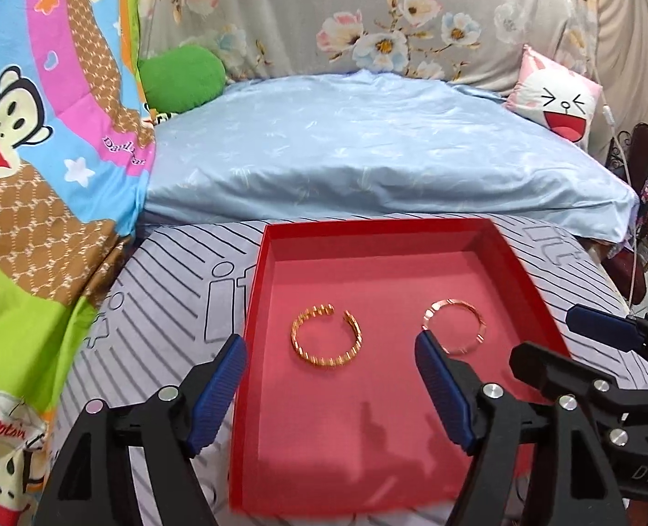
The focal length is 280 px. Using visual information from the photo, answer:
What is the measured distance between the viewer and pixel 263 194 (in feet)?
1.310

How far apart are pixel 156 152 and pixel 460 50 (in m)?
1.134

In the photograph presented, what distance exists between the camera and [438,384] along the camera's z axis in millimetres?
86

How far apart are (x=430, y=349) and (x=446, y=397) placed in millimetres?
24

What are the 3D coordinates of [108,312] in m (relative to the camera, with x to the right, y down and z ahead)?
(-0.250, 0.058, 0.254)

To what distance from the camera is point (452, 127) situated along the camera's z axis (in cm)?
54.5

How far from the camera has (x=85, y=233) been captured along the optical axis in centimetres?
29.0

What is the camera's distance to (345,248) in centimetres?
29.0

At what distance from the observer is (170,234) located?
0.349 m

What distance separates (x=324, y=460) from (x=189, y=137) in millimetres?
625

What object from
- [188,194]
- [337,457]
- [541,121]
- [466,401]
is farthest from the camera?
[541,121]

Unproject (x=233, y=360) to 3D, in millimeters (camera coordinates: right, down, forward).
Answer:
(-35, 37, 100)

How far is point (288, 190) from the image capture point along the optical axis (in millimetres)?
399

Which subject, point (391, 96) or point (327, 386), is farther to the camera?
point (391, 96)

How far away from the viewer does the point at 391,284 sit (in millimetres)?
270

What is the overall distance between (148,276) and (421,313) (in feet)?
1.004

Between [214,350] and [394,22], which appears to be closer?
[214,350]

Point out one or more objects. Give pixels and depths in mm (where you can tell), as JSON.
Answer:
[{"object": "green plush toy", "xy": [183, 75], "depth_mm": 715}, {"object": "pink laughing-rabbit pillow", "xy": [558, 99]}, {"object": "thin rose-gold hoop bangle", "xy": [454, 327]}, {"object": "pale blue pillow", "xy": [374, 145], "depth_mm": 445}, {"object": "chunky open gold bangle", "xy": [326, 336]}, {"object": "shallow red cardboard tray", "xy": [260, 280], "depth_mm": 231}]
